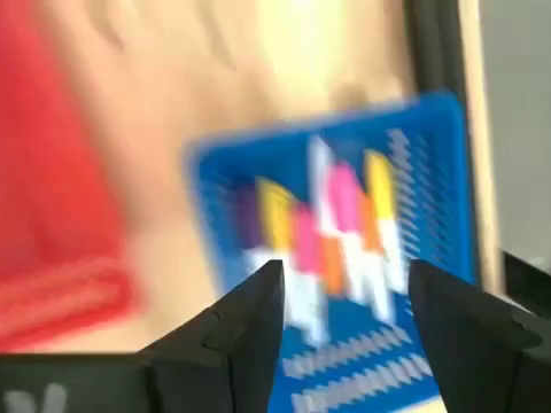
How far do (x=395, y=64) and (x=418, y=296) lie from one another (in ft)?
0.49

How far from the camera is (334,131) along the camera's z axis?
0.15 metres

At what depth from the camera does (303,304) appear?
0.684 ft

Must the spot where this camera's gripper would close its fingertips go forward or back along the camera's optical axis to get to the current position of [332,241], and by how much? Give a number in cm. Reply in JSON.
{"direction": "forward", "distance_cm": 9.2}

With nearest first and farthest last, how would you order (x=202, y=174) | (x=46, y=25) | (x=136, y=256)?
(x=202, y=174), (x=46, y=25), (x=136, y=256)

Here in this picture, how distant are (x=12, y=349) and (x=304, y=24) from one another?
19.1cm

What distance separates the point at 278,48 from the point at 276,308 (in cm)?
14.6

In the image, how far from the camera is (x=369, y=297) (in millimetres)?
218

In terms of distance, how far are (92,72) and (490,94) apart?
124.9 centimetres

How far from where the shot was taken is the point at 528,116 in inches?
45.46

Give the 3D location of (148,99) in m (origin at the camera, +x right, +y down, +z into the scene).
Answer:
(-0.061, -0.052, 0.188)

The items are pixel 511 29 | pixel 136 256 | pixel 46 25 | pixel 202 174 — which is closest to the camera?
pixel 202 174

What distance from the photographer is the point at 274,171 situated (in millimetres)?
198

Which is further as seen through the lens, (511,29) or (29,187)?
(511,29)

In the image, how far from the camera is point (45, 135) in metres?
0.18

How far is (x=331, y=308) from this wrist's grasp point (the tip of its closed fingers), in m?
0.12

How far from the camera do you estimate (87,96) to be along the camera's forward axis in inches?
7.22

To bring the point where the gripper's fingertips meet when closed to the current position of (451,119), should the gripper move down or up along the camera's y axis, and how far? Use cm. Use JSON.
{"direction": "up", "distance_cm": 5.6}

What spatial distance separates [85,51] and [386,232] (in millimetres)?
174

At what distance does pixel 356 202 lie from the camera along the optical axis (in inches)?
7.77

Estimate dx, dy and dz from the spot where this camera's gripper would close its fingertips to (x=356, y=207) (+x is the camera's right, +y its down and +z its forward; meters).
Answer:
(0.023, -0.019, 0.090)

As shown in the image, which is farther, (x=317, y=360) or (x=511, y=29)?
(x=511, y=29)

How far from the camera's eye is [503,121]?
114.6cm

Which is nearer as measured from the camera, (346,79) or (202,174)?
(202,174)

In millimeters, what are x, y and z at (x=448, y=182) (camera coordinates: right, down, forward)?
(84, -11, 173)

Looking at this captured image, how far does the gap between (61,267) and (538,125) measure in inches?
56.00

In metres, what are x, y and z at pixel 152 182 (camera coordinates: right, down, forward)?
(-0.062, -0.012, 0.197)
